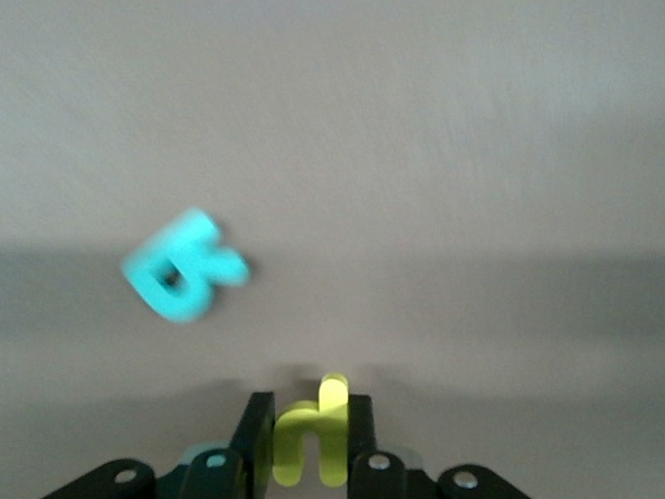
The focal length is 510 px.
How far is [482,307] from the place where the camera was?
18.2cm

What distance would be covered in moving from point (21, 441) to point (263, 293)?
101 mm

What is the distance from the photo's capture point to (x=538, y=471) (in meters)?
0.189

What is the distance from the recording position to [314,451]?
18.3cm

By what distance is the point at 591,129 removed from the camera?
0.178 meters

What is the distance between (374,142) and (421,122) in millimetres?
18

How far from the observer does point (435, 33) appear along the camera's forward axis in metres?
0.173

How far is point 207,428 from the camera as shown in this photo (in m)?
0.182

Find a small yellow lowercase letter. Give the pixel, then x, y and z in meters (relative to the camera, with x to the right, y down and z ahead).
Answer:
(333, 435), at (0.000, 0.058, 0.156)

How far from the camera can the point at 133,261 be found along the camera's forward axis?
175 millimetres

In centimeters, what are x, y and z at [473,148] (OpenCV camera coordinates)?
(5.0, -3.6, 17.7)

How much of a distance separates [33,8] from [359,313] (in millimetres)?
150

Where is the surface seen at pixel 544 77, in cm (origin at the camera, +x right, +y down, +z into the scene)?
(7.5, -6.1, 17.6)

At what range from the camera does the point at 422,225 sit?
17.9 centimetres

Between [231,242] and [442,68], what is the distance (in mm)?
95
